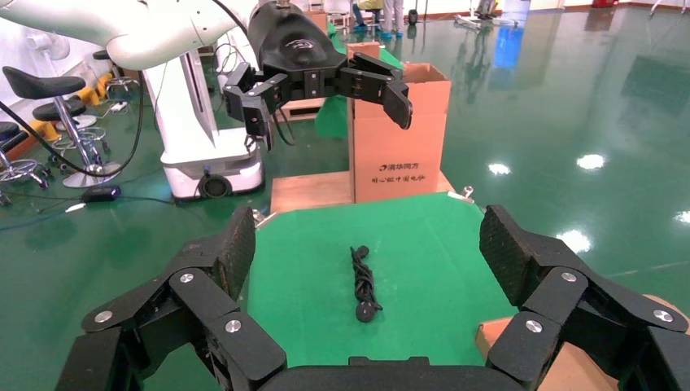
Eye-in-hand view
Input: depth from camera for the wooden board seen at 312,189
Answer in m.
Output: 2.179 metres
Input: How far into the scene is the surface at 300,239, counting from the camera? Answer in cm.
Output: 87.7 centimetres
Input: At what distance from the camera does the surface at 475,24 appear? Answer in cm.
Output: 530.9 centimetres
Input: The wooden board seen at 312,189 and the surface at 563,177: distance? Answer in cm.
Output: 148.9 centimetres
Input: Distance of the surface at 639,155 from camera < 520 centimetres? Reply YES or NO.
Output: YES
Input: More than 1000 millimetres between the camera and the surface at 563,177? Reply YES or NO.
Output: YES
